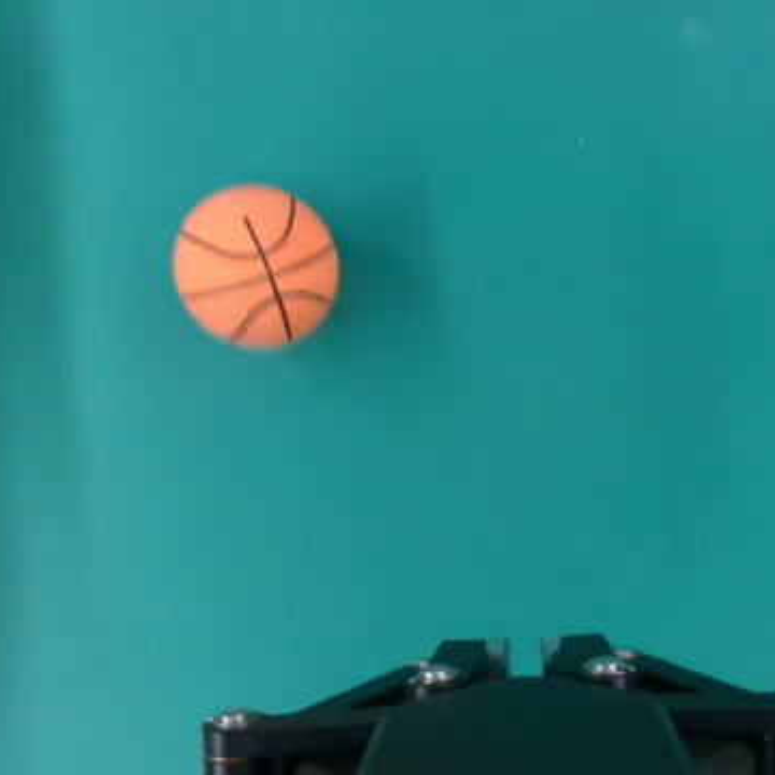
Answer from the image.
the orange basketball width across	5.9 cm.
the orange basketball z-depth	35.6 cm.
